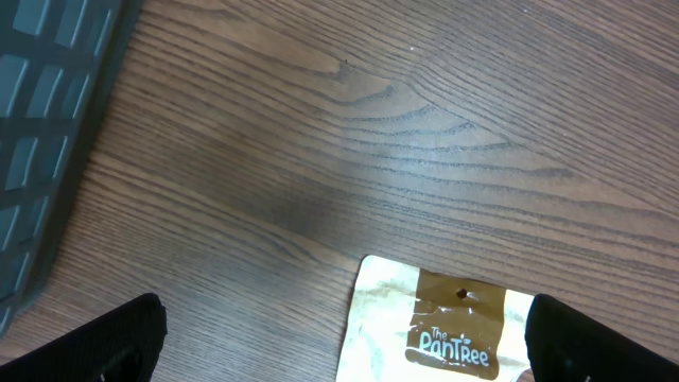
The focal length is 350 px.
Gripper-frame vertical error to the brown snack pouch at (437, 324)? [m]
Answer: 0.136m down
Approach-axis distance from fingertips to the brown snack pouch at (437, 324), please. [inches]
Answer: 4.8in
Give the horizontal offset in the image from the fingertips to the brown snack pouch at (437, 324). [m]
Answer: 0.075m right
